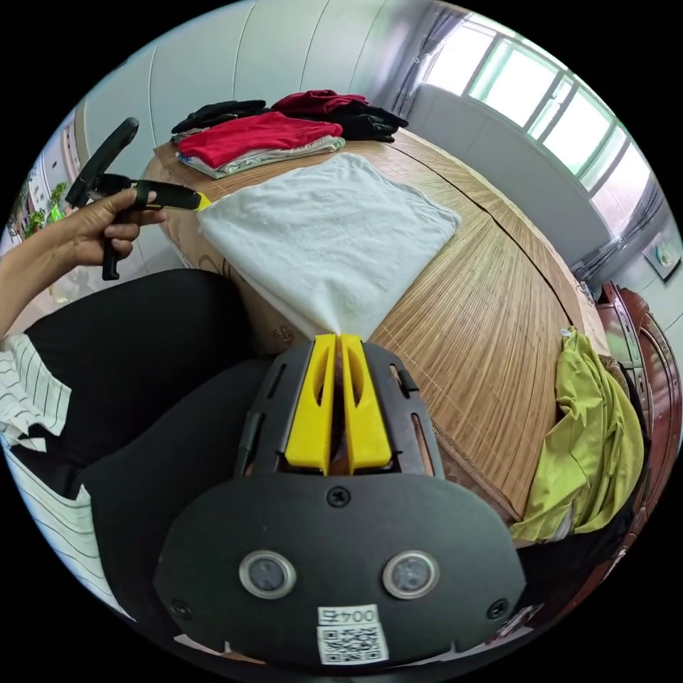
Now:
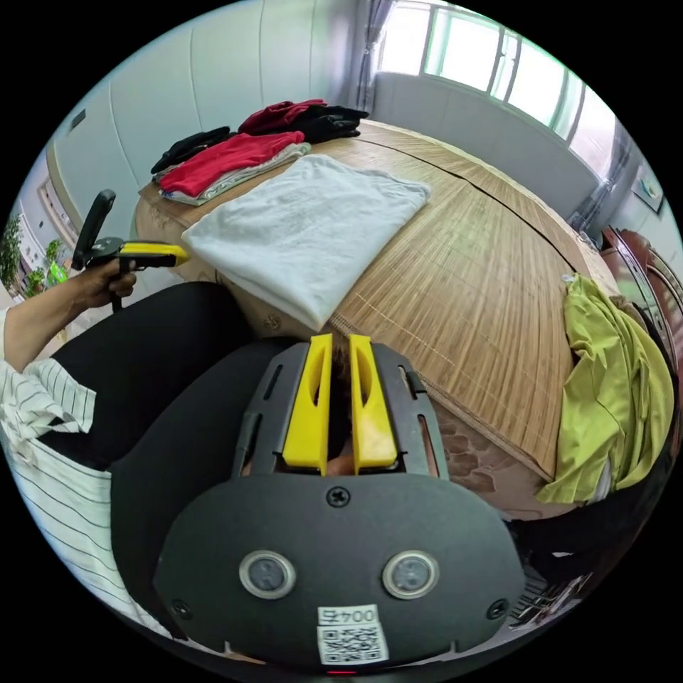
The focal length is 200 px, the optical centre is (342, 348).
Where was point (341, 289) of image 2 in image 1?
[371, 320]
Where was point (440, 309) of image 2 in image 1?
[456, 354]
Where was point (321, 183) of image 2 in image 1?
[357, 187]
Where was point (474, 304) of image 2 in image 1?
[486, 351]
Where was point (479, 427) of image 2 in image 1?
[472, 472]
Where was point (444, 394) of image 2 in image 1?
[449, 441]
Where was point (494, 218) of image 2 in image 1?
[510, 260]
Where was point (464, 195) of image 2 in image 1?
[487, 230]
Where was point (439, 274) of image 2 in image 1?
[460, 316]
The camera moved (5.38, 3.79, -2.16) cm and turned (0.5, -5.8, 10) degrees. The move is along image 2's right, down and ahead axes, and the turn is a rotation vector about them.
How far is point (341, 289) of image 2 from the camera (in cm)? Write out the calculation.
Match in image 1: (371, 320)
Lens distortion: small
With the camera's turn undone = (371, 320) rotated by (-0.5, 5.8, -10) degrees = (387, 315)
Disparity in x = 387 - 341 = 46 px
Pixels from centre = 387 - 342 = 45 px
Depth = (focal length * move right - pixels from centre * move ahead) / disparity = (200 * 5.38 - 45 * (-2.16)) / 46 = (1076 - (-97.2)) / 46 = 1173.2 / 46 = 25.5 cm
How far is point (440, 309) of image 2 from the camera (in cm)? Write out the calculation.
Match in image 1: (456, 354)
Lens distortion: too large to triangulate
Depth: about 28.3 cm
